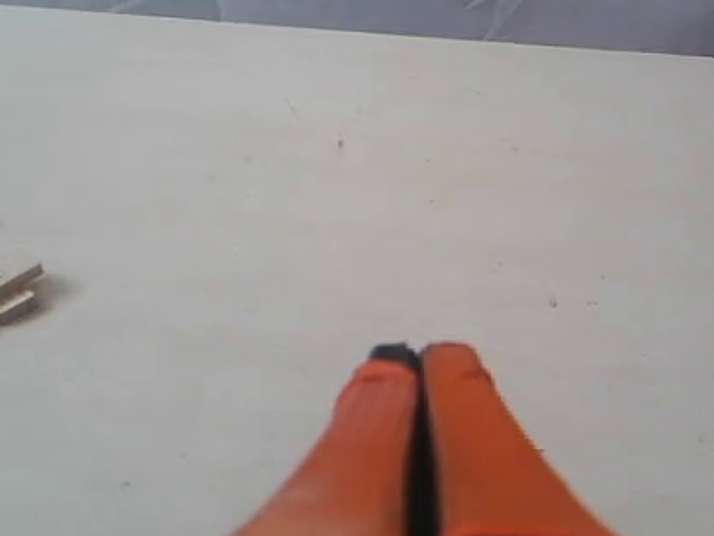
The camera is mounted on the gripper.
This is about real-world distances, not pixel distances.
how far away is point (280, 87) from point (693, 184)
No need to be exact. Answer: 28 centimeters.
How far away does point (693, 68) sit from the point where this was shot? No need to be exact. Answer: 63 centimeters.
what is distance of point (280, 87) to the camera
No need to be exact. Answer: 60 centimeters.
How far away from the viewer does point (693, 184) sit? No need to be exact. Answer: 50 centimeters.
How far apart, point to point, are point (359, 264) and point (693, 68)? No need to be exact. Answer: 35 centimeters.
